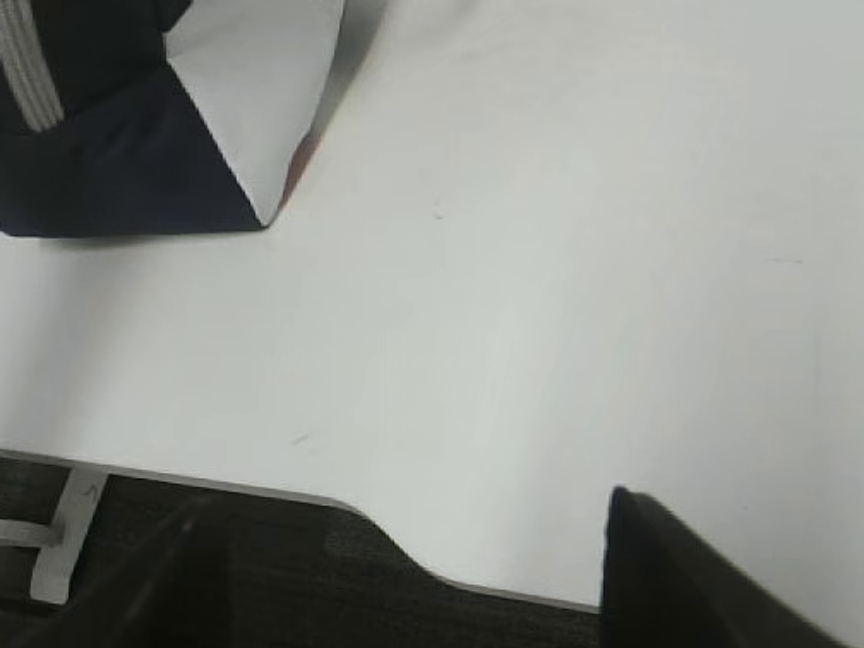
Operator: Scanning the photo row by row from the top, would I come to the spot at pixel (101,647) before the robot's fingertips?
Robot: no
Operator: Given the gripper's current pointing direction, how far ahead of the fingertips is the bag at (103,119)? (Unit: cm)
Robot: ~28 cm
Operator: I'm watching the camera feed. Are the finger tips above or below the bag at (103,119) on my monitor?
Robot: below
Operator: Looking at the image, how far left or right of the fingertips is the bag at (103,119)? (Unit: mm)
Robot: left: 126 mm
